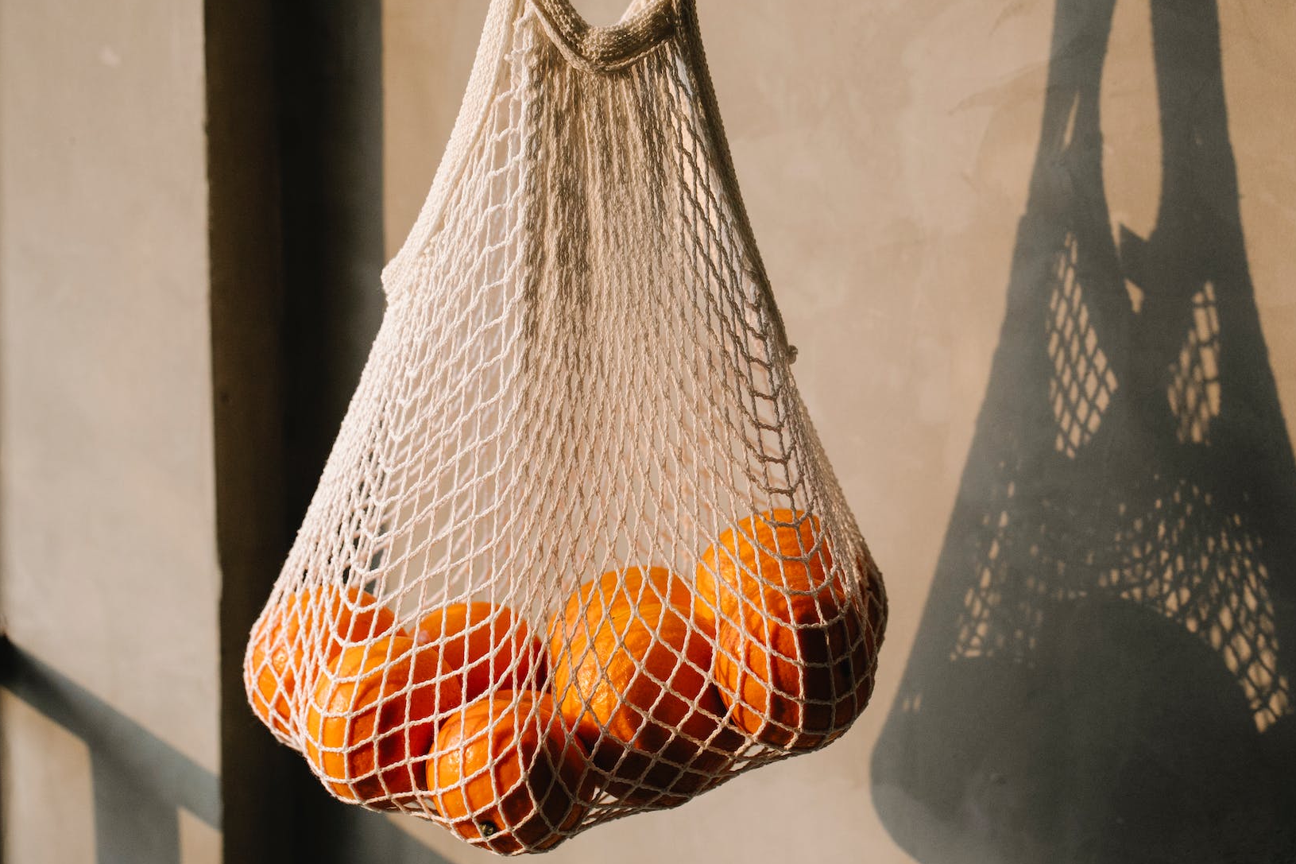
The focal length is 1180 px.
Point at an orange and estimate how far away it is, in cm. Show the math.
Location: (641, 687)
Edges: (608, 573), (677, 803)
Span in pixels = sqrt((677 - 608)^2 + (803 - 573)^2) = 240 px
Real span ≈ 10.0 cm
Distance = focal length * real span / span in pixels = 1180 * 10.0 / 240 = 49.2 cm
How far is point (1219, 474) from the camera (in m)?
0.68
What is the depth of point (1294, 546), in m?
0.68
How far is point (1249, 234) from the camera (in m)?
0.67
